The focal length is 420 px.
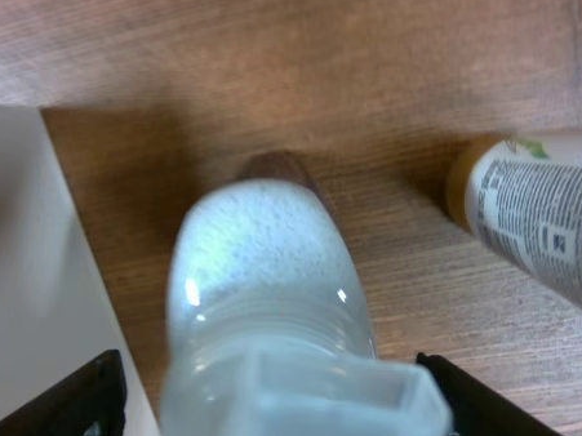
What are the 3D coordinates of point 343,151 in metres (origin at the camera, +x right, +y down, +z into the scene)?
(0.023, -0.029, 0.186)

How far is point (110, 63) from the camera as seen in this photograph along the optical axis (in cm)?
17.8

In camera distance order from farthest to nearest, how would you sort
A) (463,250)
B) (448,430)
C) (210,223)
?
(463,250) → (210,223) → (448,430)

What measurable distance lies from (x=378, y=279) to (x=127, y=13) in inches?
6.36

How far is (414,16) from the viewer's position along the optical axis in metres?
0.174

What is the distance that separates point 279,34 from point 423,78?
0.210ft

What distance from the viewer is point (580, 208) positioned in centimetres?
10.2

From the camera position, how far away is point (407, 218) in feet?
0.630

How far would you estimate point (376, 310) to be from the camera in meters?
0.202

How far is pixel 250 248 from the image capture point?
0.105 m

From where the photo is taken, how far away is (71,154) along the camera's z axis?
7.33 inches

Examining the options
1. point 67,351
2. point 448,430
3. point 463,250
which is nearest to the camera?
point 448,430

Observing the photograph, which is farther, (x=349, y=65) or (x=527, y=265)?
(x=349, y=65)

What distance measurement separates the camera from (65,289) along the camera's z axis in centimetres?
16.2

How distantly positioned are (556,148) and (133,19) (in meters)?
0.165

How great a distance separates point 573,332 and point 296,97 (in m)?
0.173

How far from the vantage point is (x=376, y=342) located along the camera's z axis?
0.673 ft

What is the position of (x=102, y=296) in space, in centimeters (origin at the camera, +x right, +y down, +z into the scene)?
(-8.8, 3.7, 19.3)

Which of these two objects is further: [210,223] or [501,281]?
[501,281]

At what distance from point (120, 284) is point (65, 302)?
0.128 feet

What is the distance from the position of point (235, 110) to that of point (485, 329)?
157 millimetres

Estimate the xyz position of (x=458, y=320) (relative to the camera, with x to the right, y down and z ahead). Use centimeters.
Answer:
(8.0, 4.9, 20.3)

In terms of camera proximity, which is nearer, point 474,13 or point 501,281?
point 474,13
